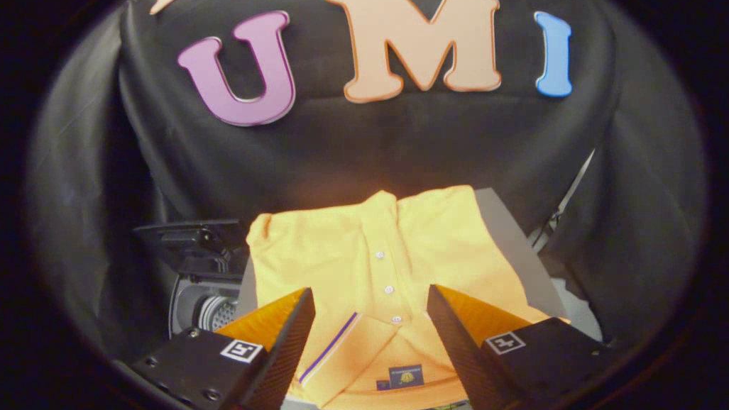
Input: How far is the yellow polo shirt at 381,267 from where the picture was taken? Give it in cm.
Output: Looks like 21.6cm.
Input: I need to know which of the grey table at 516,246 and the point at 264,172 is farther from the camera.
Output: I think the point at 264,172.
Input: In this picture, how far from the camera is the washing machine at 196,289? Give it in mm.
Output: I'd estimate 441mm.
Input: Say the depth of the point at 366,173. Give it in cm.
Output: Approximately 53.6cm.
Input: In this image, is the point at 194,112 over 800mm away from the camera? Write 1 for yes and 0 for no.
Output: 0
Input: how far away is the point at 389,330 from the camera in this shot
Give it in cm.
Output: 16.0cm, roughly.
